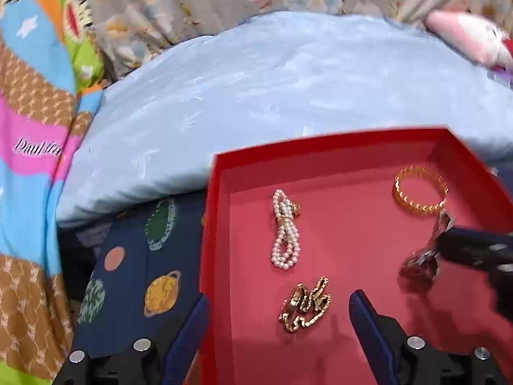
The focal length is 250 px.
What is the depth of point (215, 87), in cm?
34.4
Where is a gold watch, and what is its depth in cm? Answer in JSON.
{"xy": [304, 309], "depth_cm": 15.2}
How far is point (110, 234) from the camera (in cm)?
24.3
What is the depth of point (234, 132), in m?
0.248
